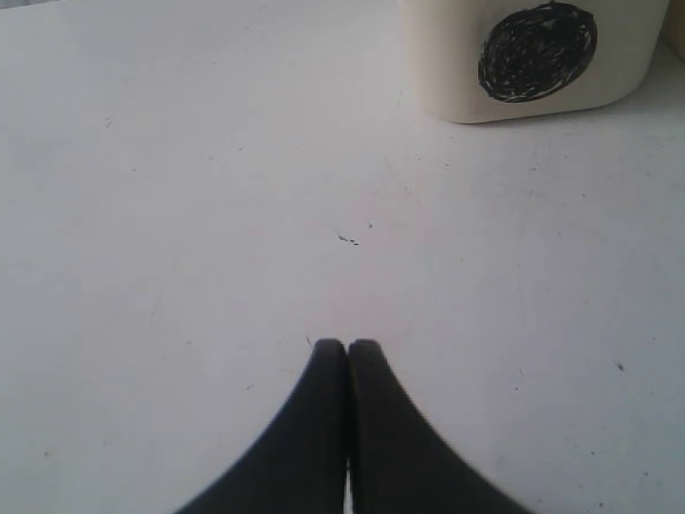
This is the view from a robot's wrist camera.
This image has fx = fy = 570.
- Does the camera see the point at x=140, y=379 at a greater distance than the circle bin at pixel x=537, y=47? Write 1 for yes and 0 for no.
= 0
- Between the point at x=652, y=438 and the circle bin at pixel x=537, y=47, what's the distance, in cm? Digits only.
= 21.2
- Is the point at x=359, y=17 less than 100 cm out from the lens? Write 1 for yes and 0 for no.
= 1
